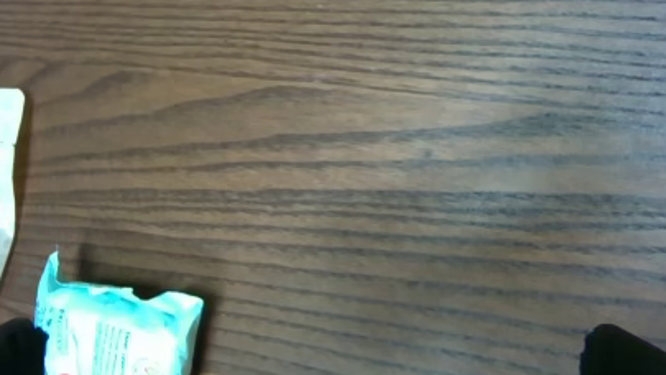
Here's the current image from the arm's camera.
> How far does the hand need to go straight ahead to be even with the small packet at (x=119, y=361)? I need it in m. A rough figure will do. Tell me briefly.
0.08m.
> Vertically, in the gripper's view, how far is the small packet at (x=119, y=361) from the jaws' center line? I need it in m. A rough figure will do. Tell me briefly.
That's 0.08m down, gripper frame.
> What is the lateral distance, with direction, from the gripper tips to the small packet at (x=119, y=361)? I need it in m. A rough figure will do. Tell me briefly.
0.08m to the left, approximately.
